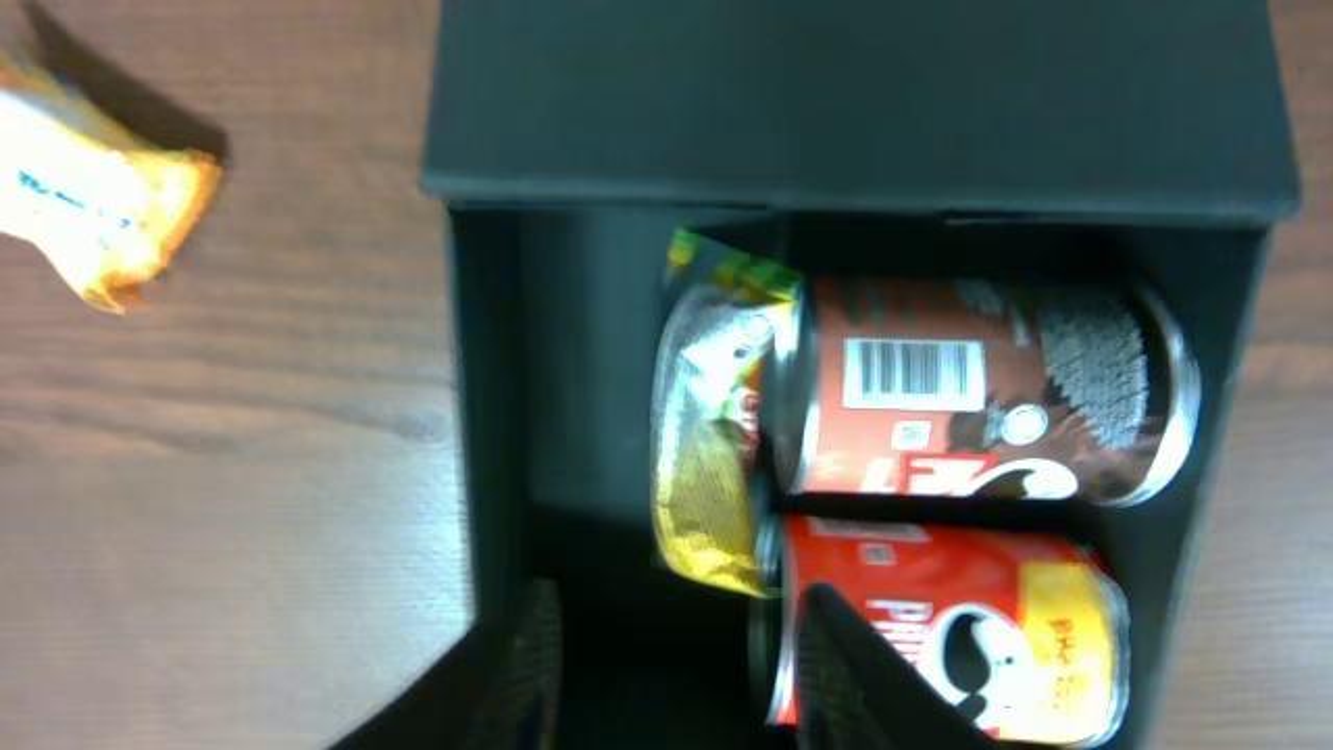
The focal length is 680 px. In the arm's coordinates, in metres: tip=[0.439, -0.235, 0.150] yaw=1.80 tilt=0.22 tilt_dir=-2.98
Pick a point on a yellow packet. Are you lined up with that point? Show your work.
Yellow packet: pixel (105, 196)
Where the gripper would land: (664, 394)
Offset right in the image ≈ -0.176 m
Offset up in the image ≈ 0.060 m
Image right, in the arm's axes = (cos(yaw), sin(yaw)) = (cos(1.80), sin(1.80)) = (-0.227, 0.974)
Image up, in the arm's axes = (-sin(yaw), cos(yaw)) = (-0.974, -0.227)
Move = offset right × image right + offset up × image up = -0.176 × (-0.227, 0.974) + 0.060 × (-0.974, -0.227) = (-0.018, -0.185) m
Goal = tip + move = (0.439, -0.235) + (-0.018, -0.185) = (0.421, -0.420) m
Distance to move = √((-0.018)² + (-0.185)²) = 0.186 m
Lined up (within 0.02 m)? 0.186 ≥ 0.02, so no
